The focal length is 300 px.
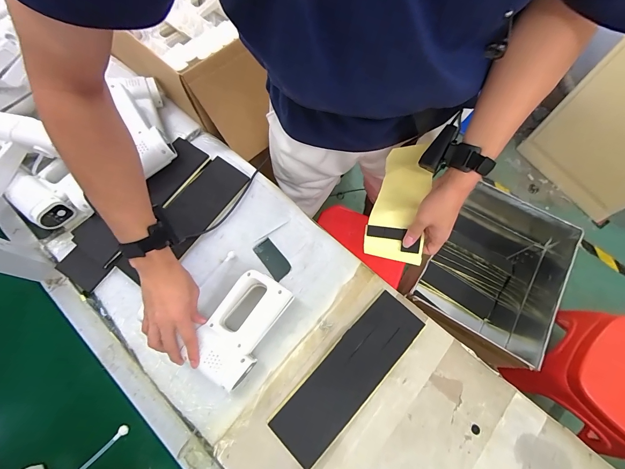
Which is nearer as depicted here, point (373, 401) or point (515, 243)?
point (373, 401)

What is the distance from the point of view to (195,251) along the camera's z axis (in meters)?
0.59

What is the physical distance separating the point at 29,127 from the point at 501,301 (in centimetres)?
158.6

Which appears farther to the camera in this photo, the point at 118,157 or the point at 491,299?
the point at 491,299

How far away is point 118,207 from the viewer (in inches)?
14.93

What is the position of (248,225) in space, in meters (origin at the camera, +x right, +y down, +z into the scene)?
(-0.131, -0.019, 0.612)

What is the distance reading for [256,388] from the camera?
506 millimetres

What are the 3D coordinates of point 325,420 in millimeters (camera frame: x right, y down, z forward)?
(35, 485, 779)

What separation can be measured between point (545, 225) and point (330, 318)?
1090 mm

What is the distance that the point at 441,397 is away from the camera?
0.51 m

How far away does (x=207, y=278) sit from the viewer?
57.3 centimetres

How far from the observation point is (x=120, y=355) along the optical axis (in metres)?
0.53

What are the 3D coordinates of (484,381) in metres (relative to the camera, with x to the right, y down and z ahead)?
(0.293, 0.249, 0.509)

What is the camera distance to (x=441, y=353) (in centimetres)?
53.1

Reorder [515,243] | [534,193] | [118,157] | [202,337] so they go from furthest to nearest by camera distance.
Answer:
[534,193], [515,243], [202,337], [118,157]

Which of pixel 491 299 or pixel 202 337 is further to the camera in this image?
pixel 491 299

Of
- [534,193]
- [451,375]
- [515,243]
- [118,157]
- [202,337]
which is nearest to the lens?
[118,157]

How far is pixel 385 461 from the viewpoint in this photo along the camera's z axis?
476 mm

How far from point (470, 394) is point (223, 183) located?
0.79 meters

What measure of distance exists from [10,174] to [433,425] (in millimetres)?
923

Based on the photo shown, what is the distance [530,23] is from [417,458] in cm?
61.8

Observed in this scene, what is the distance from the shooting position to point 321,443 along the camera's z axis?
0.74m

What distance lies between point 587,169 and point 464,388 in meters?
1.34
